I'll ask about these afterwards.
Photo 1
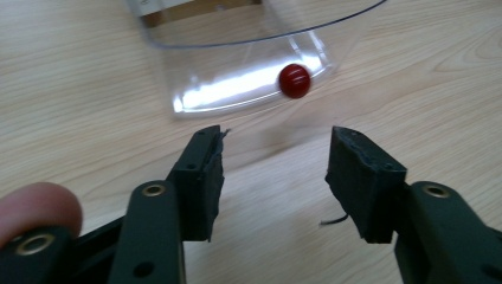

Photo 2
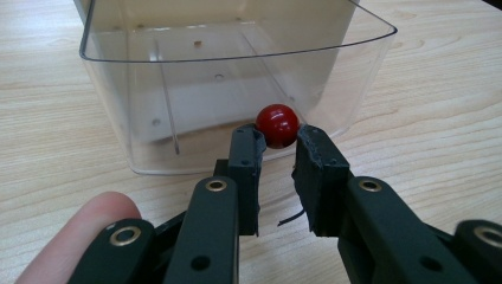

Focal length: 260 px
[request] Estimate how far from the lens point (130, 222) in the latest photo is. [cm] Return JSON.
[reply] {"value_cm": 6.2}
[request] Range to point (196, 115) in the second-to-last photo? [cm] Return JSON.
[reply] {"value_cm": 15.1}
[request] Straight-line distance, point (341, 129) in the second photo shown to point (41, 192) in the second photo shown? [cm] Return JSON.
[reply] {"value_cm": 19.7}
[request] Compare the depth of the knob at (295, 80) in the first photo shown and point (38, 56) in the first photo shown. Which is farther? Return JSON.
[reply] {"value": "point (38, 56) in the first photo shown"}
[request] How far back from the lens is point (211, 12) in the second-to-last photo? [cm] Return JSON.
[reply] {"value_cm": 21.2}
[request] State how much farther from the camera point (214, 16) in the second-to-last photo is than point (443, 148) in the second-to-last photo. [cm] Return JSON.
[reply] {"value_cm": 5.8}
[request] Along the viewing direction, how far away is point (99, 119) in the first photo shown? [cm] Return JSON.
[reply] {"value_cm": 14.6}
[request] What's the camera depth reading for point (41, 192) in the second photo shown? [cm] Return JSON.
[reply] {"value_cm": 14.3}
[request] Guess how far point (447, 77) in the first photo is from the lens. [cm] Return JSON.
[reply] {"value_cm": 18.5}
